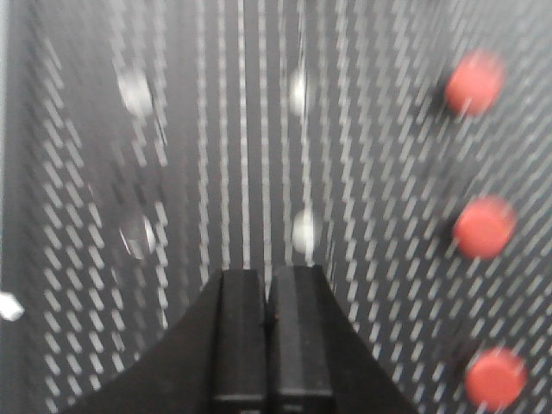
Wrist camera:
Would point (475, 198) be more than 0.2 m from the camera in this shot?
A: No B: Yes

B: Yes

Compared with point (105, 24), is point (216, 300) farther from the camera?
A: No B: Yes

A: No

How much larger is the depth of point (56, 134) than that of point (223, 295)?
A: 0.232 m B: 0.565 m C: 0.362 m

A: 0.232 m

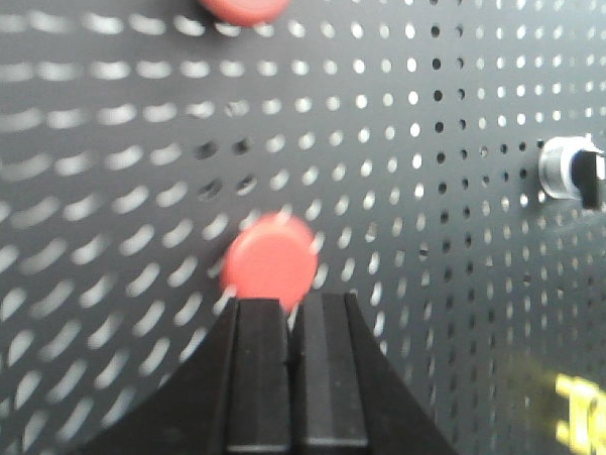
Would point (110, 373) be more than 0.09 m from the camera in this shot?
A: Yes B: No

A: Yes

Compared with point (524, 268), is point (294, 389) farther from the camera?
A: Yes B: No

B: No

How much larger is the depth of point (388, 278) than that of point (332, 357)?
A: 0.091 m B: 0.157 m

B: 0.157 m

